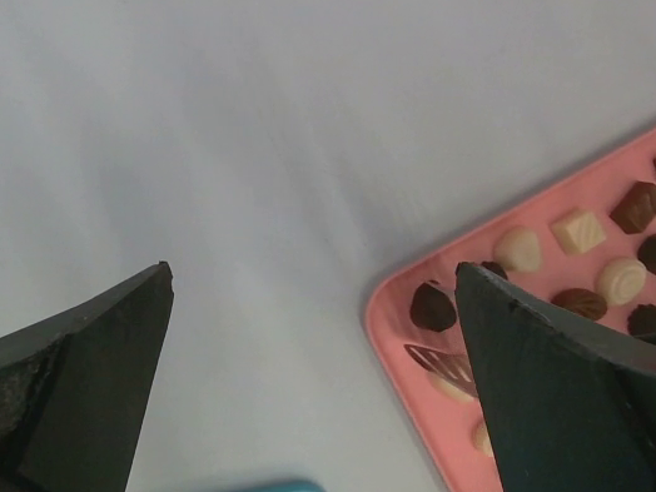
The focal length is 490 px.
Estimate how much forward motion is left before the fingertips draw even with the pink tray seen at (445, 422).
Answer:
2.0 centimetres
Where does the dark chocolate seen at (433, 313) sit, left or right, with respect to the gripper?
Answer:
right
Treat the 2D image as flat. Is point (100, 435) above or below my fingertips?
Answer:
below
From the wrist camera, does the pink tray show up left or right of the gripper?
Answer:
right
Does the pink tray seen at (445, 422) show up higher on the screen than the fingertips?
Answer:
no
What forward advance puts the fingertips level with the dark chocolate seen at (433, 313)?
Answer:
7.6 centimetres
